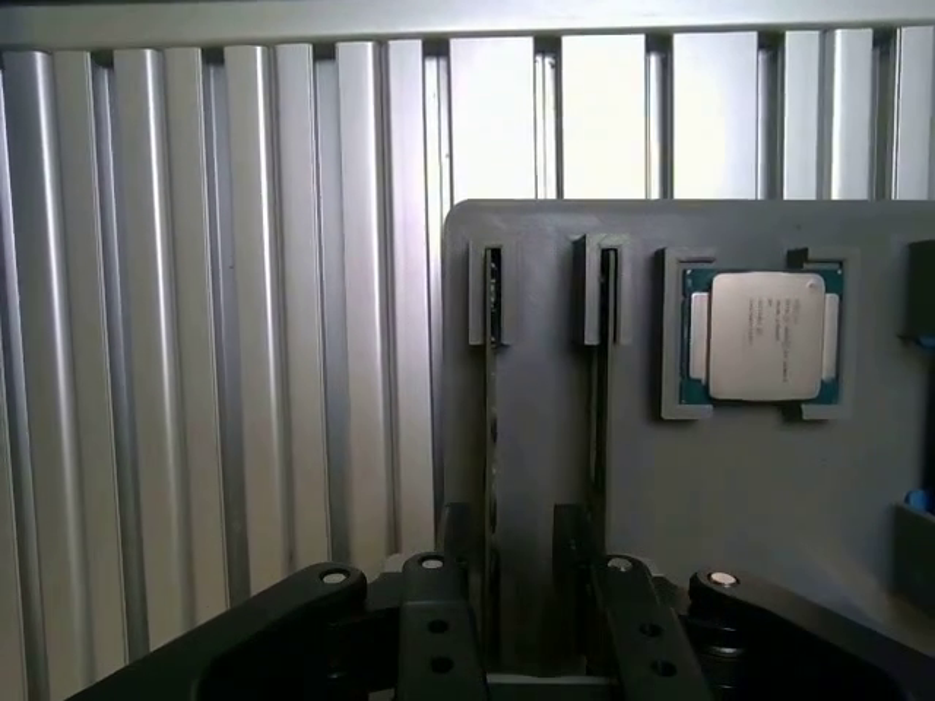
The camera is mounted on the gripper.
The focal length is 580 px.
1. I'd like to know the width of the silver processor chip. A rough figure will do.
Approx. 0.04 m.
